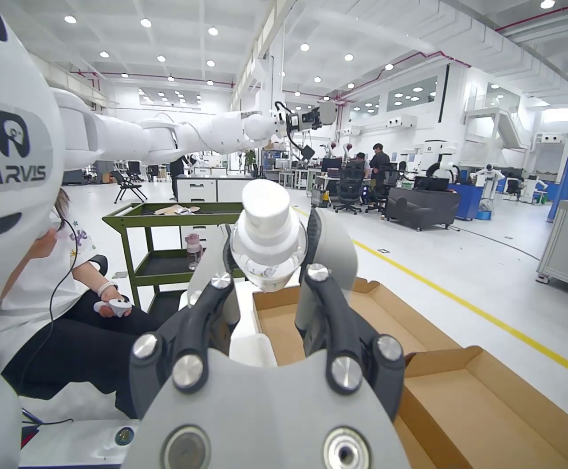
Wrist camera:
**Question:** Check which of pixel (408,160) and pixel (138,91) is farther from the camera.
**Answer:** Pixel (138,91).

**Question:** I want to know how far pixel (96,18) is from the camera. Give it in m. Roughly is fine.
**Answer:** It's roughly 3.8 m from the lens.

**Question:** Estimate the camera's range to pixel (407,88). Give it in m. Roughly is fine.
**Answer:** It's 5.8 m away.

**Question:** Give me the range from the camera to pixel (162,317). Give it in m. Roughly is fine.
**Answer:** It's 1.2 m away.

